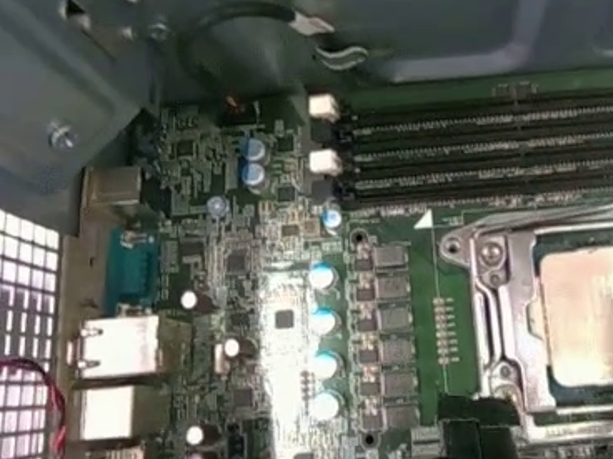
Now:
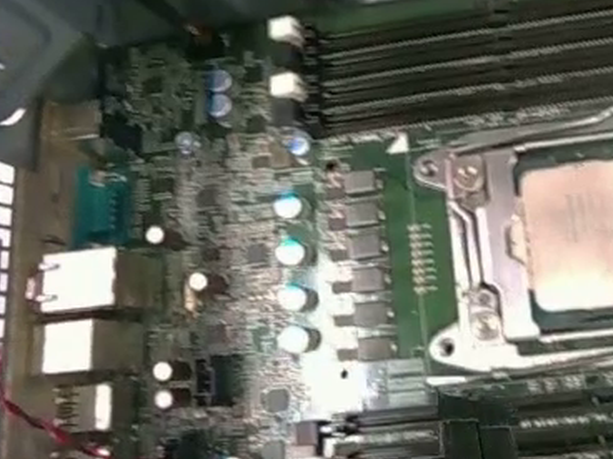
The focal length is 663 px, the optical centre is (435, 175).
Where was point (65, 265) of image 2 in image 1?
[108, 331]
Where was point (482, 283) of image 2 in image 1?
[503, 357]
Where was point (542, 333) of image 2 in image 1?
[558, 406]
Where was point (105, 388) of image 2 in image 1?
[138, 452]
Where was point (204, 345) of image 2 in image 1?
[231, 408]
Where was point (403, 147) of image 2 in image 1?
[429, 223]
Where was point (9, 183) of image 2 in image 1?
[55, 250]
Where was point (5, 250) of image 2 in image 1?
[51, 316]
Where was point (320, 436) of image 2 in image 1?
out of view
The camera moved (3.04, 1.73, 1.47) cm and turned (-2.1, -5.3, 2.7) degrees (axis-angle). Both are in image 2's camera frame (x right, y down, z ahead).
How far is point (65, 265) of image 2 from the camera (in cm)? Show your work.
Same point in image 1: (108, 331)
Lens distortion: small
Without the rotation = (108, 331) rotated by (2.1, 5.3, -2.7) degrees = (190, 313)
Parallax in x = 190 - 65 = 125 px
Pixels from centre = 190 - 435 = -245 px
Depth = (focal length * move right - pixels from centre * move ahead) / parallax = (663 * 3.04 - (-245) * 1.47) / 125 = (2015.52 - (-360.15)) / 125 = 2375.67 / 125 = 19.0 cm
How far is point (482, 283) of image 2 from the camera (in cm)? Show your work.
Same point in image 1: (503, 357)
Lens distortion: small
Without the rotation = (503, 357) rotated by (2.1, 5.3, -2.7) degrees = (573, 329)
Parallax in x = 573 - 482 = 91 px
Pixels from centre = 573 - 435 = 138 px
Depth = (focal length * move right - pixels from centre * move ahead) / parallax = (663 * 3.04 - 138 * 1.47) / 91 = (2015.52 - 202.86) / 91 = 1812.66 / 91 = 19.9 cm
